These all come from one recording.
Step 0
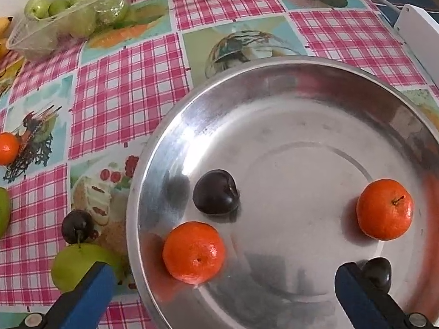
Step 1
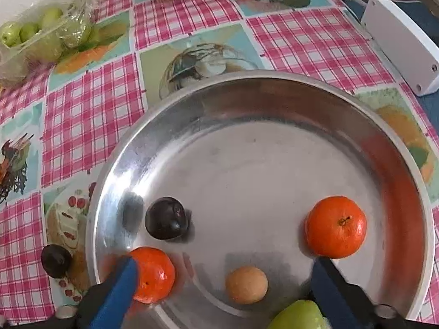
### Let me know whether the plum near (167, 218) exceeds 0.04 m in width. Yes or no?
no

